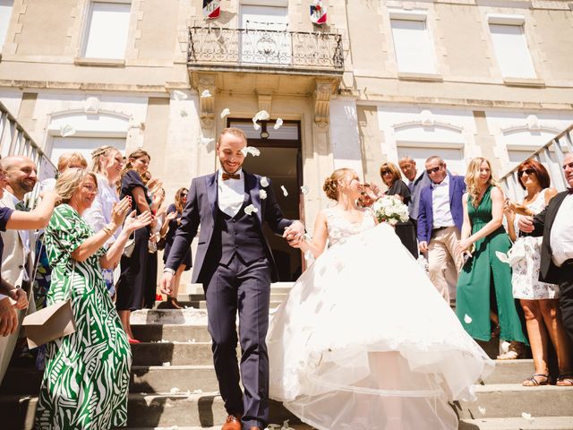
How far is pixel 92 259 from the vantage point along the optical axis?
2.71 meters

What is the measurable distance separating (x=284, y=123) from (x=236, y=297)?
24.3ft

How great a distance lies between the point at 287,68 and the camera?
8719 mm

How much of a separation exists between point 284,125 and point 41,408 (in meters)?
8.21

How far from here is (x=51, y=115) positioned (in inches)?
337

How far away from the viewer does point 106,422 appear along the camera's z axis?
2377 millimetres

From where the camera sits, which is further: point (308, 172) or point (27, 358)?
point (308, 172)

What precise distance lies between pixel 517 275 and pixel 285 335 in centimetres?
244

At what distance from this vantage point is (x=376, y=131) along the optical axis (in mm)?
9328

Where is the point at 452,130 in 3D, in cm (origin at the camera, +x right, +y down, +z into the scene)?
(408, -208, 950)

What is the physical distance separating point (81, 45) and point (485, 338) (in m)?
10.2

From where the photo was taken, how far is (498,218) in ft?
13.0

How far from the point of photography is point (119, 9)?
9750mm

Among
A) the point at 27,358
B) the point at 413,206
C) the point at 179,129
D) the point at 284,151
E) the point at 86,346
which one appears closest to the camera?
the point at 86,346

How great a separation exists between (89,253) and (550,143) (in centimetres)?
681

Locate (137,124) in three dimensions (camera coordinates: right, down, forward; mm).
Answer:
(-3364, -2031, 8719)

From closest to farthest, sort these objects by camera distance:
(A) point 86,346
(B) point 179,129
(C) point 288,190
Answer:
1. (A) point 86,346
2. (B) point 179,129
3. (C) point 288,190

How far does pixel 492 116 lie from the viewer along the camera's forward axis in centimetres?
965

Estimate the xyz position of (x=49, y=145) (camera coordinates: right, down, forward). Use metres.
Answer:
(-5.23, -1.53, 8.54)

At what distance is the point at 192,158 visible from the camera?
27.9ft

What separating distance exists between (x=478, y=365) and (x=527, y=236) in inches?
75.8

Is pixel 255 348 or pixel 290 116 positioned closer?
pixel 255 348

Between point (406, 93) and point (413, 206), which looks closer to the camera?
point (413, 206)
